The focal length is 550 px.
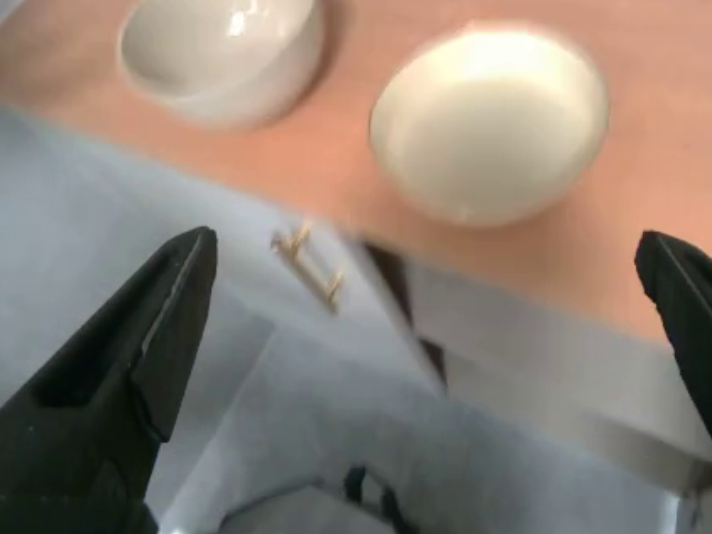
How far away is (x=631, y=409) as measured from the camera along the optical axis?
558mm

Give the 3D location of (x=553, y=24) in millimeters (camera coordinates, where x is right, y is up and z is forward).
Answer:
(126, 155, 343)

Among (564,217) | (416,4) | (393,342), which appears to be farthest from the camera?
(393,342)

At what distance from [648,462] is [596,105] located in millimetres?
670

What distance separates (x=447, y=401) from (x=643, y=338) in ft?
2.696

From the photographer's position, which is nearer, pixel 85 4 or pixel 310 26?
pixel 310 26

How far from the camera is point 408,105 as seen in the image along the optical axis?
0.335 m

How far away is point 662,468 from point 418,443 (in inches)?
16.11

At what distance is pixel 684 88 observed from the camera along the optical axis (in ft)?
0.973

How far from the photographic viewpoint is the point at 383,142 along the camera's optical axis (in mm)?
323

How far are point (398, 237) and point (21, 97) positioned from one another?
347 millimetres

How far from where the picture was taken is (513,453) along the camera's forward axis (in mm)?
961

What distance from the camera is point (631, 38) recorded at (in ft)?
1.060

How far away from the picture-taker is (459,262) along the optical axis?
0.917 ft

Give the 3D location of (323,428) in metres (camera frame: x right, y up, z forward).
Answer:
(-0.060, -0.312, 1.087)

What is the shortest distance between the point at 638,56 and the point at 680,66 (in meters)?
0.024

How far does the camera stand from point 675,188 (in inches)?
10.59

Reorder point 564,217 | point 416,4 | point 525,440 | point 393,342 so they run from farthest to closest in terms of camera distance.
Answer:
point 525,440 → point 393,342 → point 416,4 → point 564,217

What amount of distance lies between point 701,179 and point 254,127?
0.842 feet

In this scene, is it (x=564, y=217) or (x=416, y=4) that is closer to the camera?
(x=564, y=217)

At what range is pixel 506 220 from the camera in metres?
0.283

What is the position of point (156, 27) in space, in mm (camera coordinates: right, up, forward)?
(-138, 167, 392)

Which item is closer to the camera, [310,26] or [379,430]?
[310,26]
